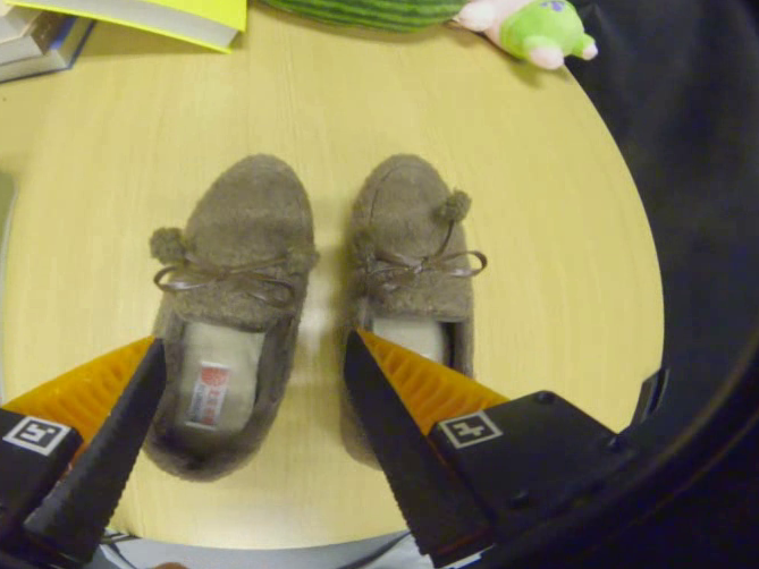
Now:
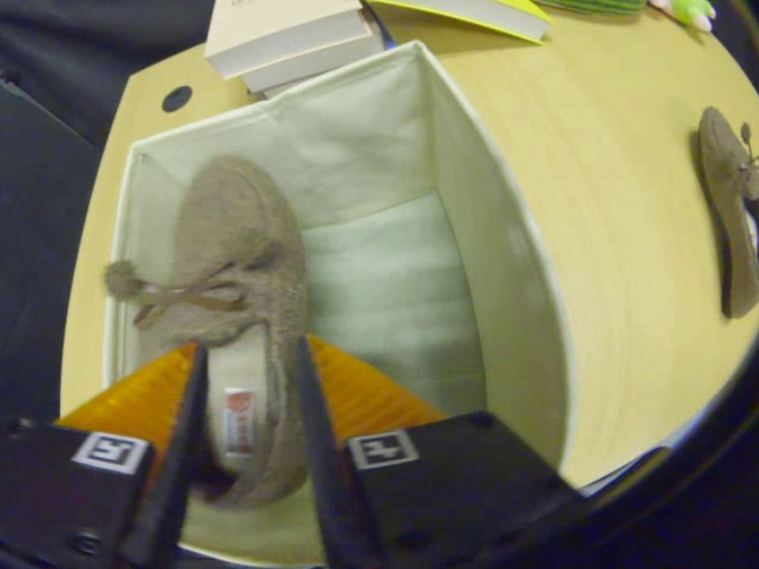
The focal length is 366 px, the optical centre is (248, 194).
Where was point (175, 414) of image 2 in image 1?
on the gripper
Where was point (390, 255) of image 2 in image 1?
out of view
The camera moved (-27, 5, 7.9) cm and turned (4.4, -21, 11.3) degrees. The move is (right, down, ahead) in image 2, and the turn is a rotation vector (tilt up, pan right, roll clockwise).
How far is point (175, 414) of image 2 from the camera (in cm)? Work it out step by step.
Same point in image 1: it moves with the camera, so can't triangulate
Depth ~ 8.2 cm
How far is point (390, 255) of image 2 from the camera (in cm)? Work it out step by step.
Same point in image 1: out of view, so can't triangulate
Depth ~ 26.4 cm
